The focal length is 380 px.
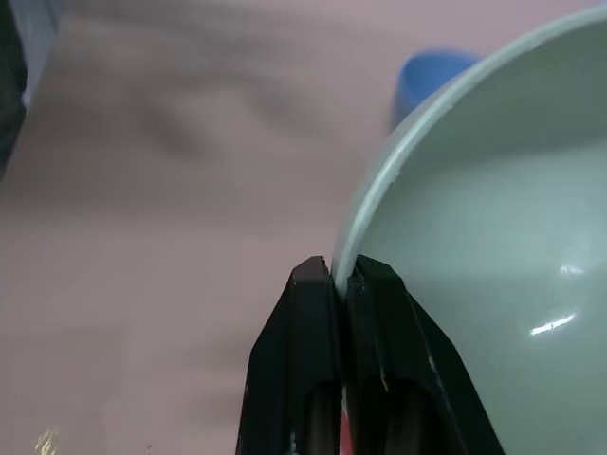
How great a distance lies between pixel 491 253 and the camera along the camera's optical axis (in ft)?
0.393

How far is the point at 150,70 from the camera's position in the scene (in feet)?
0.967

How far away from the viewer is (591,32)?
0.071 m

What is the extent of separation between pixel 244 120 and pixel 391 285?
0.238 m

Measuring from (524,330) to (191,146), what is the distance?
0.729 feet

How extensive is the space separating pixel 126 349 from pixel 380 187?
6.26 inches

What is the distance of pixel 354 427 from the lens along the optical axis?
0.225 ft

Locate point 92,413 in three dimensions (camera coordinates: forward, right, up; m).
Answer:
(0.163, -0.091, -0.082)

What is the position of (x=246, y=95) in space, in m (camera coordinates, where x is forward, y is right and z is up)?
(0.300, -0.042, 0.106)

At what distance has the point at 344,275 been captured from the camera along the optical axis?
7.8 cm

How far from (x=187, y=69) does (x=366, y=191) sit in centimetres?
27.8

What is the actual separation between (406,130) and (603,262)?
0.102 m

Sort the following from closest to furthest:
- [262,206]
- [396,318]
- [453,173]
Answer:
[396,318] → [453,173] → [262,206]

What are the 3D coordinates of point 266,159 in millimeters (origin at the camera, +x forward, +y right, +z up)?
(267, -23, 48)

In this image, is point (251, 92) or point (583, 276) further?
point (251, 92)

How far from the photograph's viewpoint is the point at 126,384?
0.560ft

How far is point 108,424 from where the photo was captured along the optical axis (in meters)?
0.162

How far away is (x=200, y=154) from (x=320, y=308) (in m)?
0.213

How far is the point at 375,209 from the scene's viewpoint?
7.6 cm

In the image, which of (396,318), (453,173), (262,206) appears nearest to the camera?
(396,318)

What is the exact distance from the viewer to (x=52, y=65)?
279mm

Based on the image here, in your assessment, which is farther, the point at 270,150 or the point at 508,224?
the point at 270,150

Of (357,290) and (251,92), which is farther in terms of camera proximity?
(251,92)
